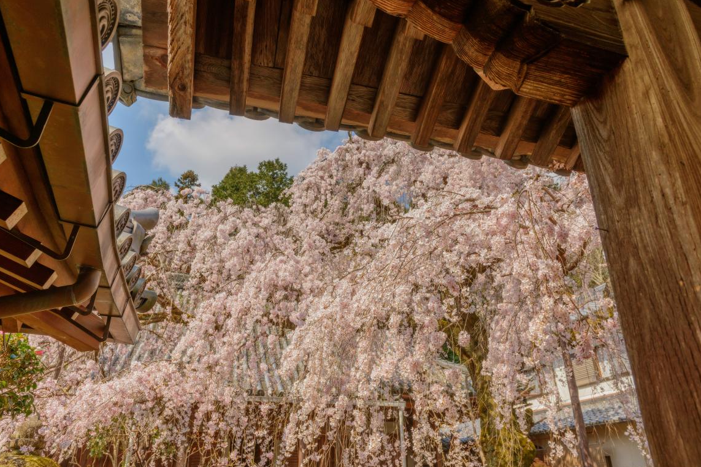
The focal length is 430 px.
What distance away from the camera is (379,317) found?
5.67 m

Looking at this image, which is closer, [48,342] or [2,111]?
[2,111]

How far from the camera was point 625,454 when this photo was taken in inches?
432

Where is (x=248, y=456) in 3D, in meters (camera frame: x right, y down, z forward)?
(-1.72, 3.76, 7.25)

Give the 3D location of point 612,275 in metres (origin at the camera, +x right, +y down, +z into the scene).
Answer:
(0.65, 0.10, 1.06)

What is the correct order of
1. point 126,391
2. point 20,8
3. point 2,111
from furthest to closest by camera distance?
point 126,391 → point 2,111 → point 20,8

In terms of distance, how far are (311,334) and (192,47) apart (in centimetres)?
484

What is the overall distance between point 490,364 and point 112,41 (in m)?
5.81

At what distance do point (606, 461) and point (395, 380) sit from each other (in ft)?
24.8

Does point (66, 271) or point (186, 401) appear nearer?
point (66, 271)

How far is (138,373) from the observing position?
6.48 metres

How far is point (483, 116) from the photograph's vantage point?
6.26 ft

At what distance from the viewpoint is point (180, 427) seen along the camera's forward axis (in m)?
6.87

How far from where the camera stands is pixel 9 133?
1.09m

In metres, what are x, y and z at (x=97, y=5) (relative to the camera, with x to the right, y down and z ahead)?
(-0.59, -0.54, 1.01)

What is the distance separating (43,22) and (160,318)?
7624 millimetres

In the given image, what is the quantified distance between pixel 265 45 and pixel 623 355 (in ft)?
20.1

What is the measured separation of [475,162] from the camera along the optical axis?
715 centimetres

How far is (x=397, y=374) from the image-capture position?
24.8 ft

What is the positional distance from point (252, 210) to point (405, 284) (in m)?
5.55

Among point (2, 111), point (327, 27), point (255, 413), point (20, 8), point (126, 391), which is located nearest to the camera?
point (20, 8)

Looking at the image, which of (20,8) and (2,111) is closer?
(20,8)

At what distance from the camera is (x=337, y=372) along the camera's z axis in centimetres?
597
